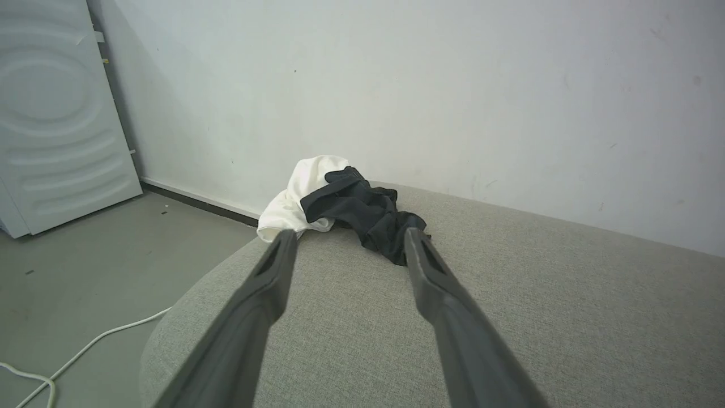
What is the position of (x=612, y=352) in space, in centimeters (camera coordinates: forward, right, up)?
(23.7, 22.8, -13.9)

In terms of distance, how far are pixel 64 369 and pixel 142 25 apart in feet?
3.53

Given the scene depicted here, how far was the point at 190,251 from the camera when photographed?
0.98 metres

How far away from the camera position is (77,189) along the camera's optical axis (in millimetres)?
1082

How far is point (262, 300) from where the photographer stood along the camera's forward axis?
0.07 meters

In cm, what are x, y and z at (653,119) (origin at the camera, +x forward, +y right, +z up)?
(47.7, 53.6, 14.2)

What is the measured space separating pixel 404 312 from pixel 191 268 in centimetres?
86.6

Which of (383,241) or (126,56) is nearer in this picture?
(383,241)

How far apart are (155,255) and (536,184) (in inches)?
46.54

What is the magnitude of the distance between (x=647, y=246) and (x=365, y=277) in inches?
17.02

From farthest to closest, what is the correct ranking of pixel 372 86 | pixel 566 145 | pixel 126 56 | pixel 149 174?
pixel 149 174 → pixel 126 56 → pixel 372 86 → pixel 566 145

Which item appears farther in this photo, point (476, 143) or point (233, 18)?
point (233, 18)

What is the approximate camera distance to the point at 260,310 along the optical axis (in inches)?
2.81

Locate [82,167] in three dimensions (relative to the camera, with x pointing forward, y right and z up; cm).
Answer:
(107.6, -111.8, 12.2)

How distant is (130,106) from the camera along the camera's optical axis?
119.5 cm

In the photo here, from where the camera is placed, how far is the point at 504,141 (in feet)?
2.00

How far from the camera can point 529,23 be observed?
50.7 centimetres

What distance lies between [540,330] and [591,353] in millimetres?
43

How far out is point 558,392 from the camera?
0.21 metres

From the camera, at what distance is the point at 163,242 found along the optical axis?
3.362ft

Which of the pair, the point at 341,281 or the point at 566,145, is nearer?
the point at 341,281

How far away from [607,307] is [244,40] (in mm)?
969

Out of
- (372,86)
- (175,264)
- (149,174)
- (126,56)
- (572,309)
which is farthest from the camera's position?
(149,174)
